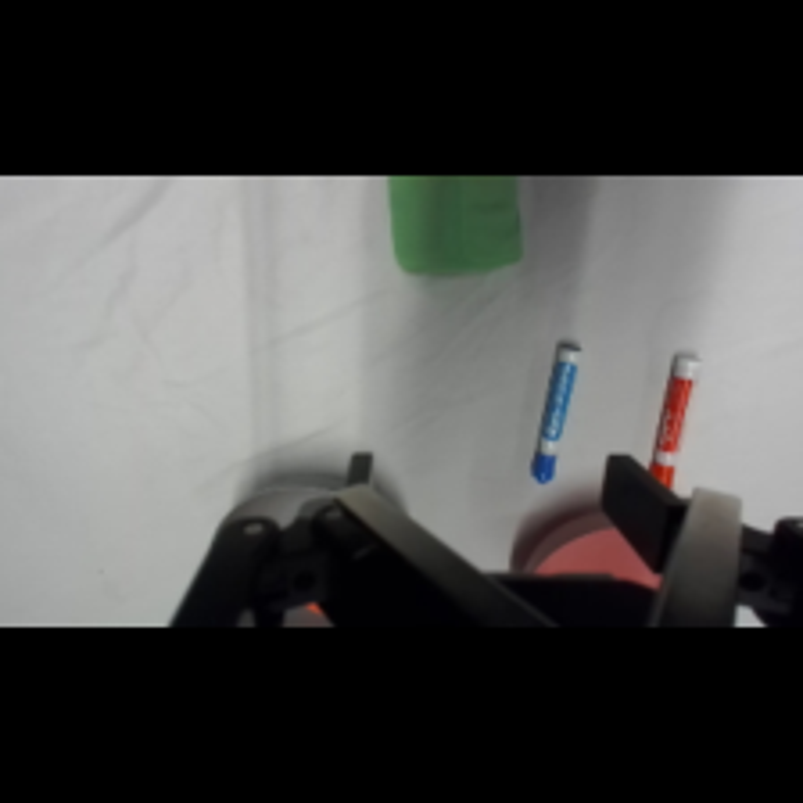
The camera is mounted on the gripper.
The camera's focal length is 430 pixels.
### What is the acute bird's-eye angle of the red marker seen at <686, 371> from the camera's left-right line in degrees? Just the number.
86

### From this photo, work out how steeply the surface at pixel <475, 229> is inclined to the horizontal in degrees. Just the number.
18

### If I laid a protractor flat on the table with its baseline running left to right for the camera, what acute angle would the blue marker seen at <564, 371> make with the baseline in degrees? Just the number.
82

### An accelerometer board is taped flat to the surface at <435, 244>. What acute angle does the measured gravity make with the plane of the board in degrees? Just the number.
70

